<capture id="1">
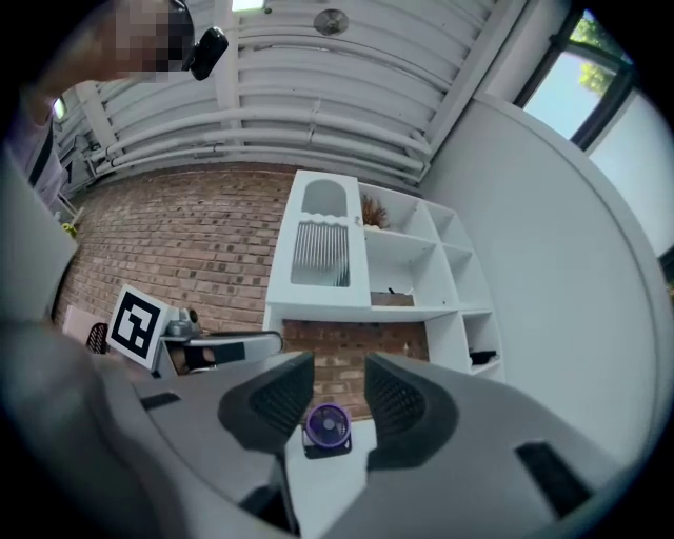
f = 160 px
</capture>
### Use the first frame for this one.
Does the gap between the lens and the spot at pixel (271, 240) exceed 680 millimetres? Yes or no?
yes

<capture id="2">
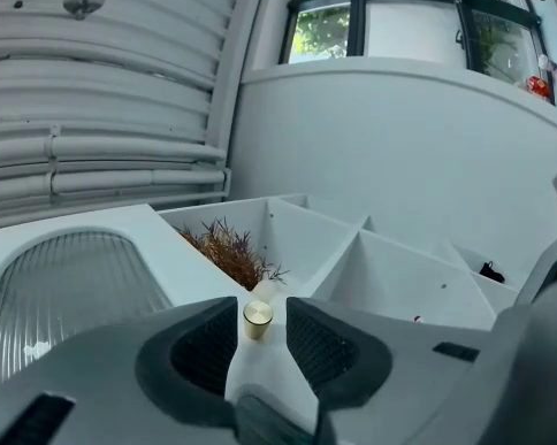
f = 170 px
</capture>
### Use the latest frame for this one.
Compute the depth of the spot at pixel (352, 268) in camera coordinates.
478 millimetres

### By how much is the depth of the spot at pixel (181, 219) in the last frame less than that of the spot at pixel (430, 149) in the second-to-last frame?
677 millimetres

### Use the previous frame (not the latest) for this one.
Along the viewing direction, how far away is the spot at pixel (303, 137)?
980 millimetres

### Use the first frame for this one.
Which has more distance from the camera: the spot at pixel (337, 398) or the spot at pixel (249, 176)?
the spot at pixel (249, 176)

